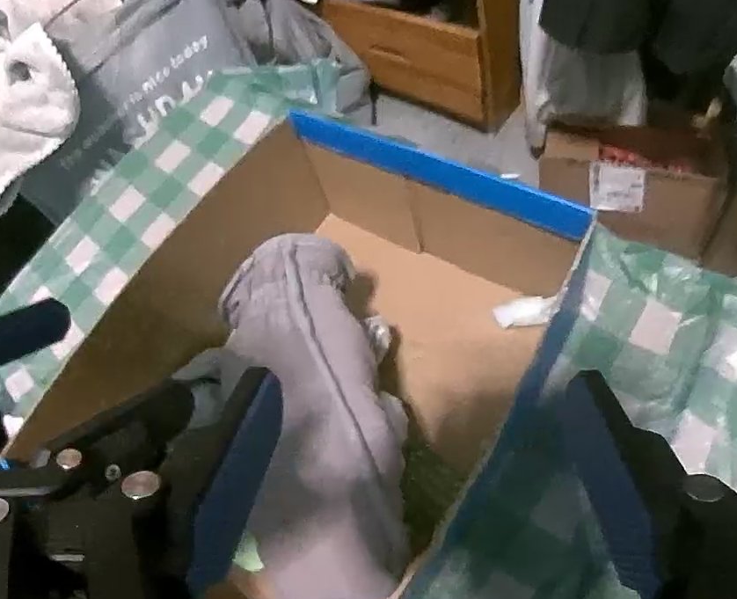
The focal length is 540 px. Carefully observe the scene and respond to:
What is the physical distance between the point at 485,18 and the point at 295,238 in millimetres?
583

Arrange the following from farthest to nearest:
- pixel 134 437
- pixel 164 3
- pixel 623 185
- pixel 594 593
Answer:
pixel 623 185 > pixel 164 3 > pixel 594 593 > pixel 134 437

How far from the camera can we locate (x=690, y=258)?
27.37 inches

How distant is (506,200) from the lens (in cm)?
29.5

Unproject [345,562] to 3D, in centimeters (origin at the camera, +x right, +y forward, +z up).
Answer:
(-1.3, 23.2, -12.3)

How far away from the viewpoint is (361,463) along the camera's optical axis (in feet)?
0.831

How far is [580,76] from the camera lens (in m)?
0.685

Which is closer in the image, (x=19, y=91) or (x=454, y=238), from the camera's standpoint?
(x=454, y=238)

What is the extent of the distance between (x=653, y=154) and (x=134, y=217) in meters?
0.659

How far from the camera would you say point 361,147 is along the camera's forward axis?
0.340 metres

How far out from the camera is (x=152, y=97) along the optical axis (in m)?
0.565

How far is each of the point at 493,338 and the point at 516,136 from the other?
26.07 inches

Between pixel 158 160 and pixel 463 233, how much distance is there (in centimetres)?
35.0

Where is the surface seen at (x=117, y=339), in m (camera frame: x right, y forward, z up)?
(-0.157, 0.314, -0.028)

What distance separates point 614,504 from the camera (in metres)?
0.082

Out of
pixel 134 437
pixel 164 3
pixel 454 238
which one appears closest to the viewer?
pixel 134 437

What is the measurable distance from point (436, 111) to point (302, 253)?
76.1cm

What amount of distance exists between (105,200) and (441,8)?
0.780m

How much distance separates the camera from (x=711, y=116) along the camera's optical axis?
0.685 meters

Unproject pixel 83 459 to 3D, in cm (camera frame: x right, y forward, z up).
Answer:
(-7.1, 11.8, -4.1)

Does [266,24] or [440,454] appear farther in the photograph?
[266,24]

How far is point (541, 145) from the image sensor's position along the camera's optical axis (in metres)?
0.795
